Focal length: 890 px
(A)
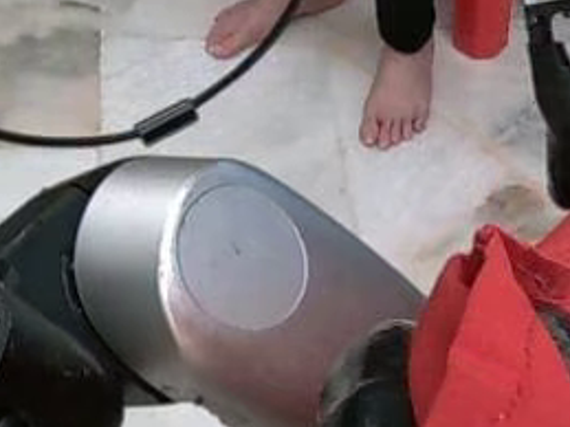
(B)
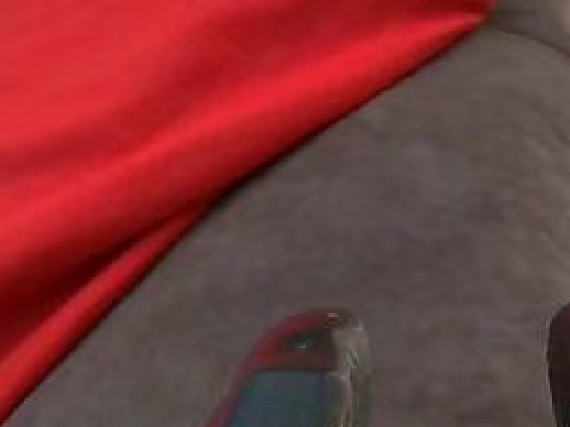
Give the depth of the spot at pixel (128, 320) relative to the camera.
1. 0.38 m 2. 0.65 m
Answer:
1. 0.38 m
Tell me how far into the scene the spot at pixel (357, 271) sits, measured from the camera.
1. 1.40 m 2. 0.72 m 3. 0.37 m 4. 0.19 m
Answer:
3. 0.37 m
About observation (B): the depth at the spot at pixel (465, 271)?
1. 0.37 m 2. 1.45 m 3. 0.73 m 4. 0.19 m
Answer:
1. 0.37 m
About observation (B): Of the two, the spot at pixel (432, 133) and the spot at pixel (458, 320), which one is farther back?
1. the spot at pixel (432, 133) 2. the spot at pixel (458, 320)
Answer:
1. the spot at pixel (432, 133)
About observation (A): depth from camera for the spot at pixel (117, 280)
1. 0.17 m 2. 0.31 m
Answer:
2. 0.31 m
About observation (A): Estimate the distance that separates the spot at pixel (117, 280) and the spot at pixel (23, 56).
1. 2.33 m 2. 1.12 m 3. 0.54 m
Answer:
2. 1.12 m
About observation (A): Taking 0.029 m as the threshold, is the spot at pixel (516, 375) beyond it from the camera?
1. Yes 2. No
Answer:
1. Yes
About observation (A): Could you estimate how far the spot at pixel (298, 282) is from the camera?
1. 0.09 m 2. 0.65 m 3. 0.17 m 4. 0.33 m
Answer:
4. 0.33 m
